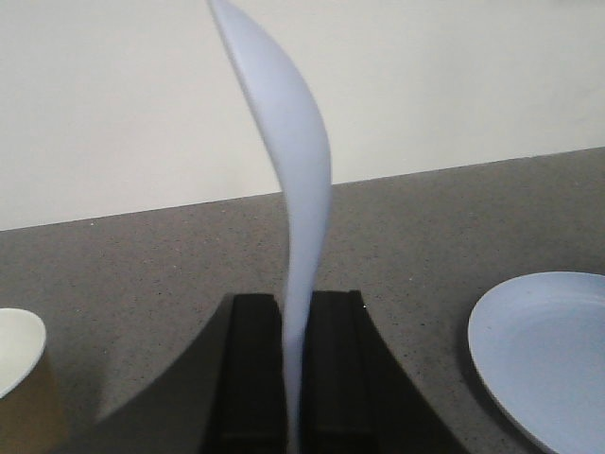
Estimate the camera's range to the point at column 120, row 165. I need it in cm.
65 centimeters
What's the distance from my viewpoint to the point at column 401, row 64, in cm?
66 centimeters
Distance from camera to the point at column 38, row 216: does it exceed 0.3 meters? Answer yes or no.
yes
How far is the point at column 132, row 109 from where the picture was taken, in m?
0.62 meters
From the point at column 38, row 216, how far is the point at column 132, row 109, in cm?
21 centimeters
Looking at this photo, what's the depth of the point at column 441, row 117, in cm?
72 centimeters
